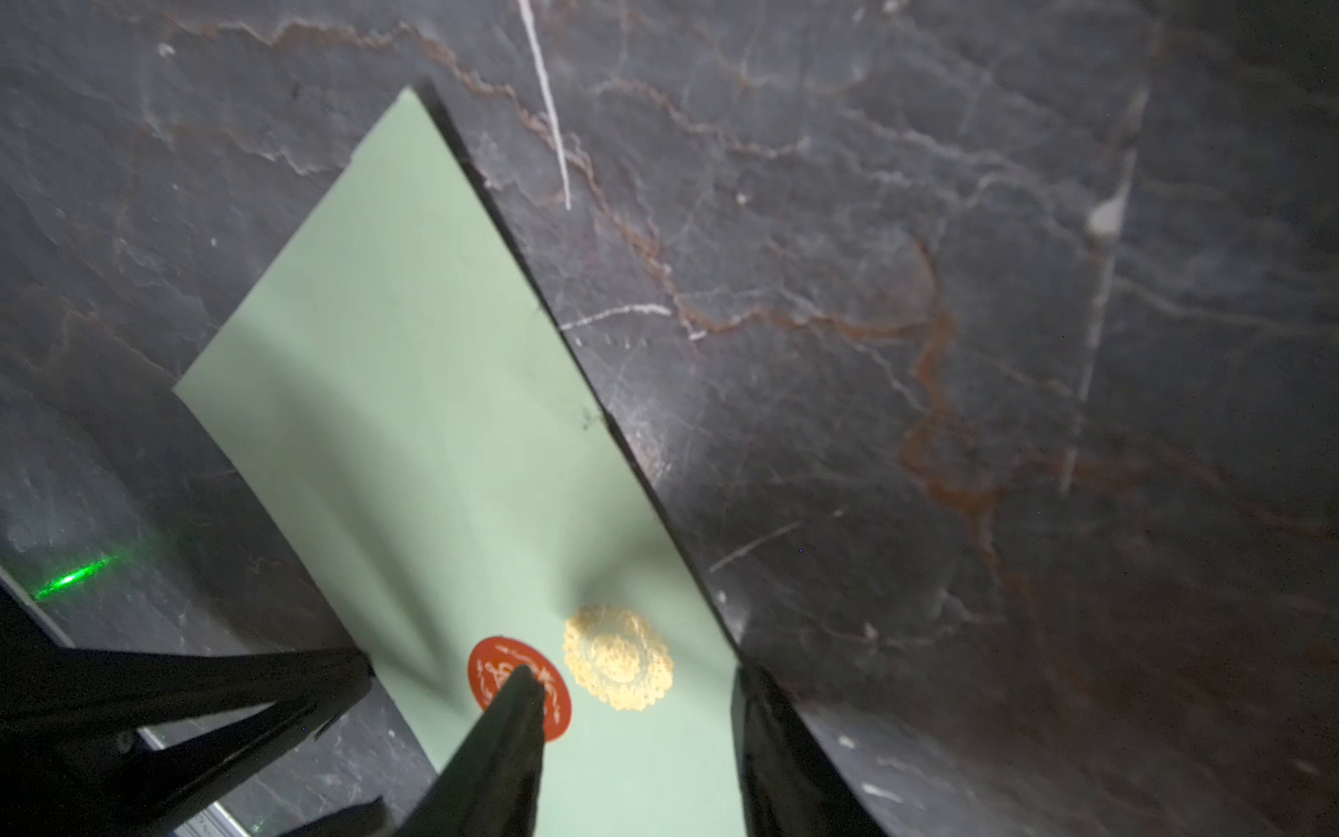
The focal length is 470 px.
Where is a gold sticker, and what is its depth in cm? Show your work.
Location: (618, 667)
Opposite edges: (577, 611), (656, 703)
Apparent span = sqrt((656 - 577)^2 + (703 - 611)^2) = 121 px
Real span: about 2.5 cm
Depth = focal length * real span / apparent span = 470 * 2.5 / 121 = 9.7 cm
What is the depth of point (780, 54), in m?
0.064
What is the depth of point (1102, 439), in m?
0.064
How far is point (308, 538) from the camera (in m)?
0.131
